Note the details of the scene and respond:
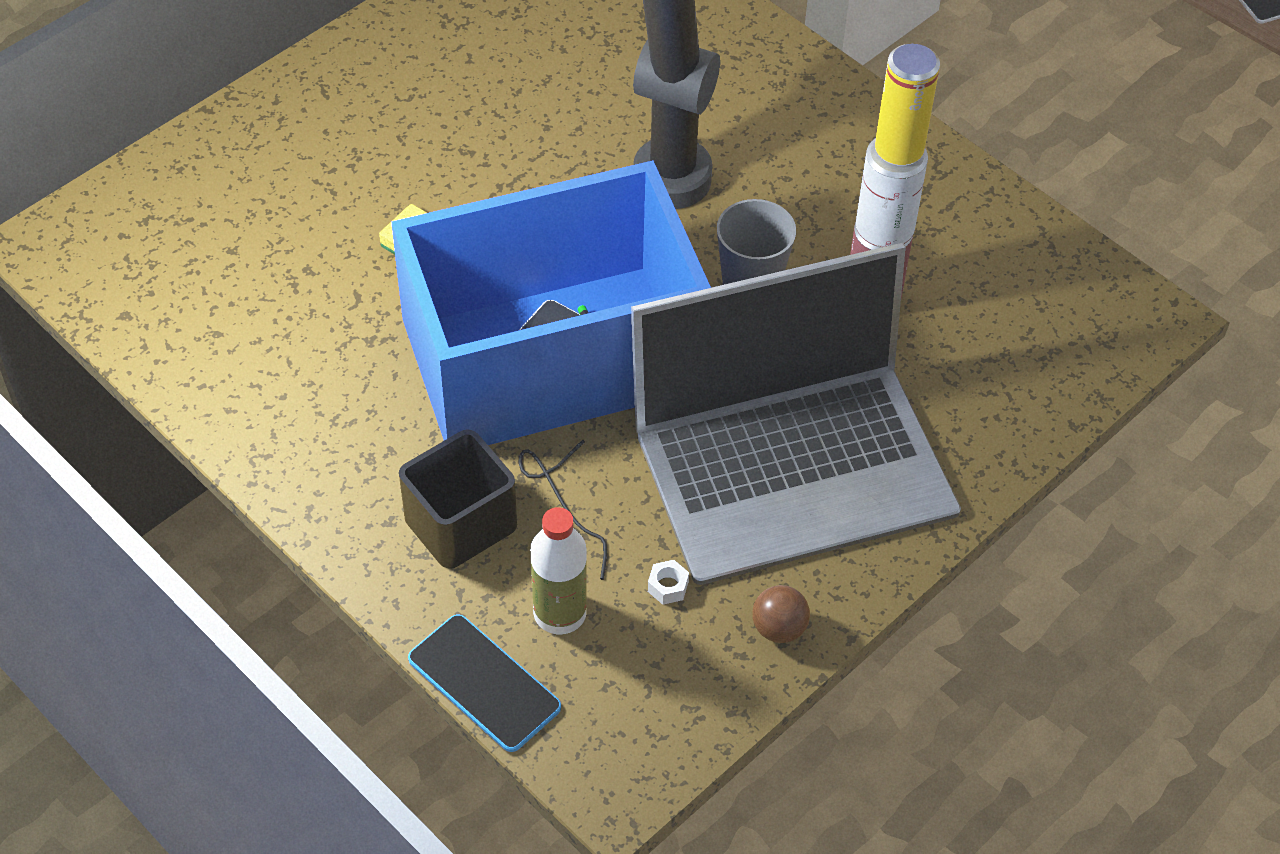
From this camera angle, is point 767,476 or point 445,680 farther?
point 767,476

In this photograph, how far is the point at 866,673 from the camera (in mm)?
3012

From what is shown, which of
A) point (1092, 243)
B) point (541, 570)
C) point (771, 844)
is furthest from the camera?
point (771, 844)

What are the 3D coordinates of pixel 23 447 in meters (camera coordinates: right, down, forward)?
(-0.592, 0.020, 2.034)

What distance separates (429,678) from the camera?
2155 millimetres

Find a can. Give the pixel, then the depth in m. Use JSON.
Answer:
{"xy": [906, 104], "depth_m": 2.181}

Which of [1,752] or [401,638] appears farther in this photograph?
[1,752]

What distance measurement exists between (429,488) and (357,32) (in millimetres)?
734

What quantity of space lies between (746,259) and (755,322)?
0.116 m

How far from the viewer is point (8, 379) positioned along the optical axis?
2.695 metres

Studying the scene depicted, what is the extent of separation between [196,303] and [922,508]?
2.833ft

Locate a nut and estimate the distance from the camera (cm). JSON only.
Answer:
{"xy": [670, 572], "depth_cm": 223.1}

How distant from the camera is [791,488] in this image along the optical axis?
229.4 centimetres

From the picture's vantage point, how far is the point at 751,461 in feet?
7.588

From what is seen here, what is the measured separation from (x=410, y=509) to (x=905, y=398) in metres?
0.568

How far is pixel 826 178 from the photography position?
8.454 feet

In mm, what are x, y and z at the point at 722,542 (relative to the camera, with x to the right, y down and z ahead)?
(88, 123, 2252)

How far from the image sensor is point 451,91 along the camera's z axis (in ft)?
8.699

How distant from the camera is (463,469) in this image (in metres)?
2.286
